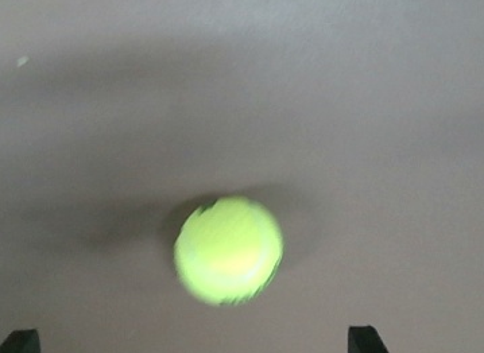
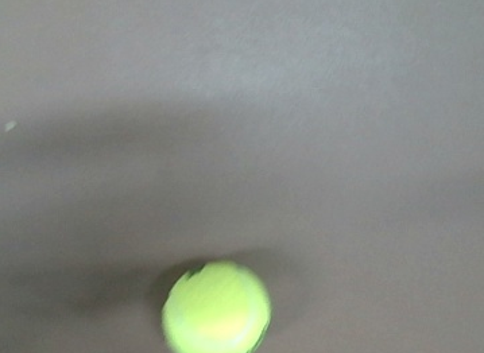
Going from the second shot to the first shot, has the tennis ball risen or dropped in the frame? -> risen
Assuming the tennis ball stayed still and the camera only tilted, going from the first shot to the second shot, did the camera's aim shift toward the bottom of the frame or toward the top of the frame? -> toward the top of the frame
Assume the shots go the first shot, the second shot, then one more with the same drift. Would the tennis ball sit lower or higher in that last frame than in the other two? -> lower
